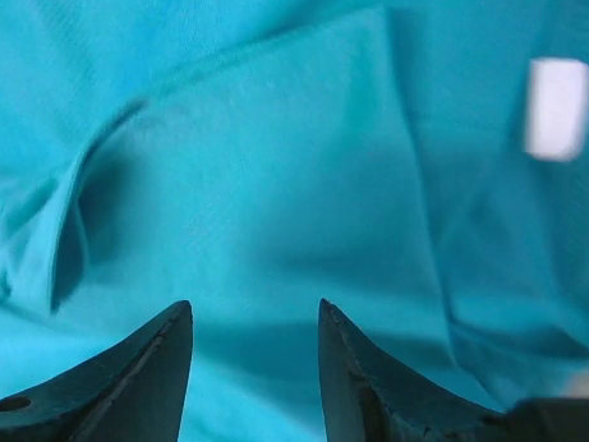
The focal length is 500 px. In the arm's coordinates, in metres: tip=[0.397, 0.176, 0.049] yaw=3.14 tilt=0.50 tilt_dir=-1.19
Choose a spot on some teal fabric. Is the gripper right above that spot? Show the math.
Teal fabric: pixel (105, 133)
Going straight down, the gripper lands at: (274, 268)
Error right in the image ~ -0.052 m
Error up in the image ~ 0.048 m
Image right, in the arm's axes = (cos(yaw), sin(yaw)) = (cos(3.14), sin(3.14)) = (-1.000, 0.002)
Image up, in the arm's axes = (-sin(yaw), cos(yaw)) = (-0.002, -1.000)
Move = error right * image right + error up * image up = -0.052 * (-1.000, 0.002) + 0.048 * (-0.002, -1.000) = (0.052, -0.048) m
New position = tip + move = (0.397, 0.176) + (0.052, -0.048) = (0.449, 0.128) m
Distance to move = sqrt(0.052**2 + (-0.048)**2) = 0.071 m
Lined up (within 0.02 m)? 0.071 >= 0.02, so no
